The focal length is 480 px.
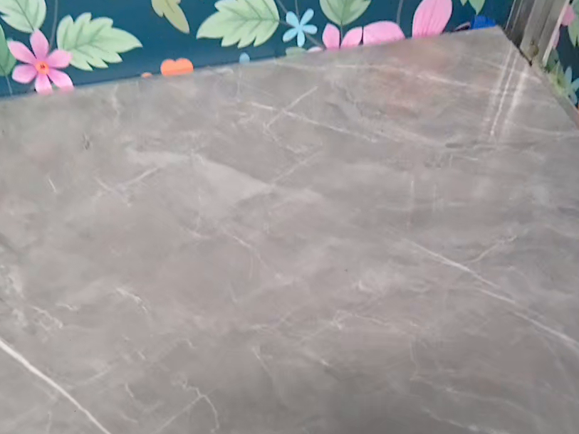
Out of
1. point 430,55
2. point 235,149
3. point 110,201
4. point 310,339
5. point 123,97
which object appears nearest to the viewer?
point 310,339

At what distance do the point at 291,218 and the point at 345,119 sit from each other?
0.363ft

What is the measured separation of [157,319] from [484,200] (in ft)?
0.726

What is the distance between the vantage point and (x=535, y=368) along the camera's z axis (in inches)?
9.94

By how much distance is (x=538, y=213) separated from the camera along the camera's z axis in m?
0.327

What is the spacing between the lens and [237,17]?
459 millimetres

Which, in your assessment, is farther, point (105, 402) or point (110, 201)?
point (110, 201)

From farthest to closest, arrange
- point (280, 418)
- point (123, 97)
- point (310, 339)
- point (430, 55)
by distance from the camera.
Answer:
1. point (430, 55)
2. point (123, 97)
3. point (310, 339)
4. point (280, 418)

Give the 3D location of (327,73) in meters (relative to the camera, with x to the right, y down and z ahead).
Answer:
(0.030, -0.114, 0.446)

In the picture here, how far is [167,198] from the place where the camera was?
343 millimetres

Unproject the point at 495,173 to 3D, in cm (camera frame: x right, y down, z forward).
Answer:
(13.6, -2.5, 35.4)

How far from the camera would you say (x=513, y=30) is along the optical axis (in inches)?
19.69

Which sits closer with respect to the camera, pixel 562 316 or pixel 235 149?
pixel 562 316

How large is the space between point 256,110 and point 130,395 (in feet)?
0.820

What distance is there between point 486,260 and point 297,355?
5.00 inches

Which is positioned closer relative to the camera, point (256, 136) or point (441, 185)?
point (441, 185)

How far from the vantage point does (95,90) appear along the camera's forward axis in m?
0.446

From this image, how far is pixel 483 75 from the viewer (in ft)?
1.437

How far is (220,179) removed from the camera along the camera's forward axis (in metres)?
0.356

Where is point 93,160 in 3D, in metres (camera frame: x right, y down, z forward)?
(-0.159, -0.042, 0.377)

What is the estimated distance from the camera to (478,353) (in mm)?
258

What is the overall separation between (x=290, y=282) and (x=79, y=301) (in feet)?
0.432

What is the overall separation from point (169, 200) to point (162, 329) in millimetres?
103
